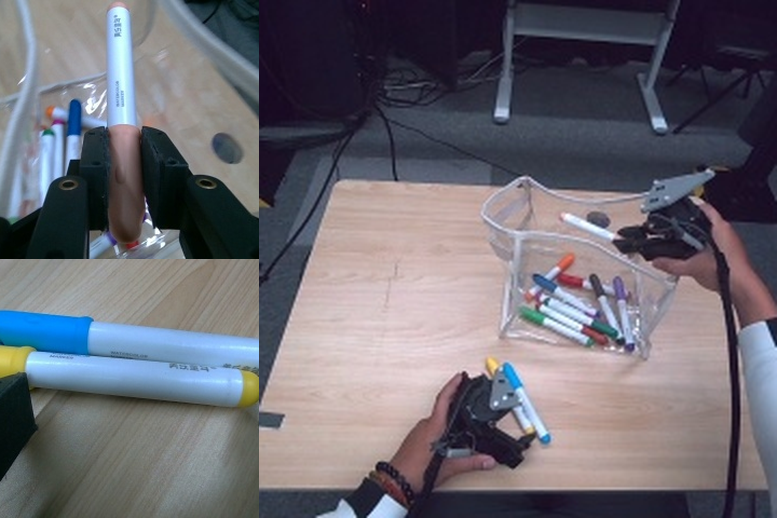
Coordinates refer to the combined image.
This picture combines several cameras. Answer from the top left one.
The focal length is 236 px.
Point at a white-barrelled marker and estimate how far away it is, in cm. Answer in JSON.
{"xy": [121, 88], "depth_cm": 11.3}
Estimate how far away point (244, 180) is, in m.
0.32
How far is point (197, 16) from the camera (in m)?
1.47
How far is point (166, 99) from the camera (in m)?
0.35
